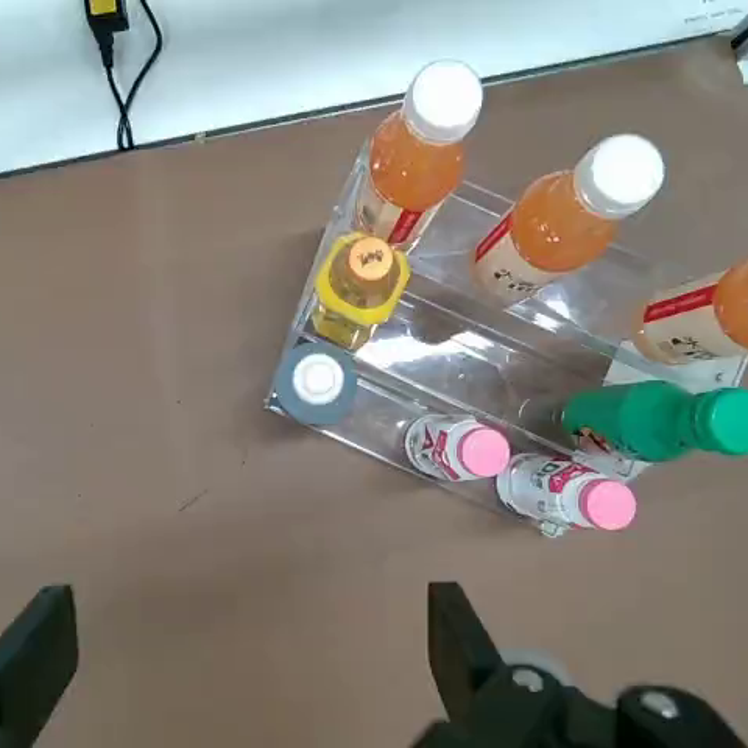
The side of the gripper that the green bottle is on is the right.
Along the gripper's pointing direction, the green bottle lies ahead of the fingertips by 30.1 cm.
